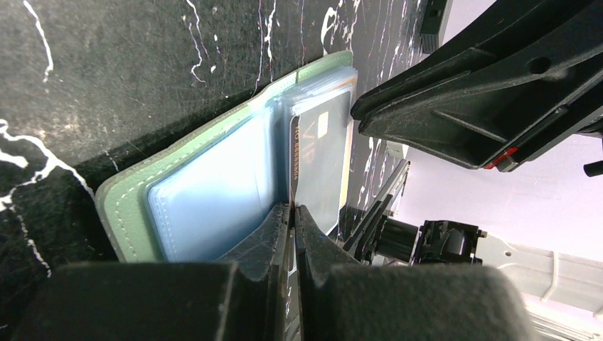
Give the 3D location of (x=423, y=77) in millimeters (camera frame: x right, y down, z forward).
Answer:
(66, -49, 158)

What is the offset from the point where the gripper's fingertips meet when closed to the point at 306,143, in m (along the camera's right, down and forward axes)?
(0.007, -0.031, -0.017)

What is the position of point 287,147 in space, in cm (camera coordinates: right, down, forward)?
(-0.3, -1.0, 12.3)

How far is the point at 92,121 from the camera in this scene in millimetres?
68

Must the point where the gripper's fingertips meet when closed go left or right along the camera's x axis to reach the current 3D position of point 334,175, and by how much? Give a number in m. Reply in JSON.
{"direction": "right", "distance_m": 0.023}

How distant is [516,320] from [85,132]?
81 millimetres

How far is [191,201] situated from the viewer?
8.9cm

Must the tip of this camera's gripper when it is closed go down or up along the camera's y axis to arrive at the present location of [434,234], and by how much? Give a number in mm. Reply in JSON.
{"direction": "down", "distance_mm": 73}

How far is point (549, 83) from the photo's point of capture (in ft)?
0.487

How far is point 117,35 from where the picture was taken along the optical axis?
0.068 metres

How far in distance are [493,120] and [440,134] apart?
0.094ft

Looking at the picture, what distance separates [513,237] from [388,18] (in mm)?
637

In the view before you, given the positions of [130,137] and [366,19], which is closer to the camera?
[130,137]

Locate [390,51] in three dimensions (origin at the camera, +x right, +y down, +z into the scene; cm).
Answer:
(9.5, -12.2, 30.6)

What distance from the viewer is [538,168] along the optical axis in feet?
1.998

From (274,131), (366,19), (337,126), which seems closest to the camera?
(274,131)

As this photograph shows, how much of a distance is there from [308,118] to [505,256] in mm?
412

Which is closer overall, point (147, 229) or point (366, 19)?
point (147, 229)

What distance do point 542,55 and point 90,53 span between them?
0.171 m

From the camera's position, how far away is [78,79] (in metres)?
0.063

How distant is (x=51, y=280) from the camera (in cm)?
3.3

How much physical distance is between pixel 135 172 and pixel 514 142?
0.606ft

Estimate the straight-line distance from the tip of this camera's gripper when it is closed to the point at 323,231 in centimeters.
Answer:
3.5

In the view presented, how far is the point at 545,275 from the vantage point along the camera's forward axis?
0.374 meters

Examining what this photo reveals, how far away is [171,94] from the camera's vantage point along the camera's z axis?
3.33 inches

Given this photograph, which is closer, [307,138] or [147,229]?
[147,229]

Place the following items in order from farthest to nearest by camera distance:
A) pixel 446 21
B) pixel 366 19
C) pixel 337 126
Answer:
pixel 446 21, pixel 366 19, pixel 337 126
